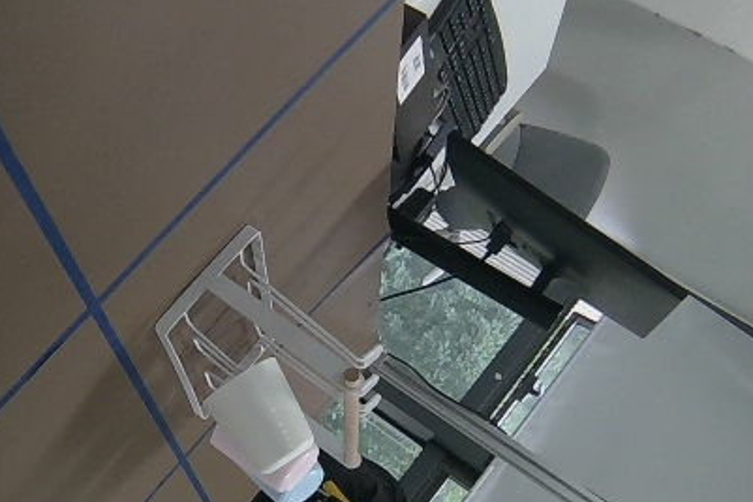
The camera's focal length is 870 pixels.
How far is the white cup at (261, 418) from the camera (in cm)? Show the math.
Real size ≈ 8.4 cm
Opposite edges: (236, 377), (289, 462)
Apparent size = √((289 - 236)² + (462 - 377)²) = 100 px
Distance from the camera = focal length × real size / apparent size = 870 × 8.4 / 100 = 73.1 cm
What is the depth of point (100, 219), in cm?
60.1
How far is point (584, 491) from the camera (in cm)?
135.7
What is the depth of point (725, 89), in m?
2.17
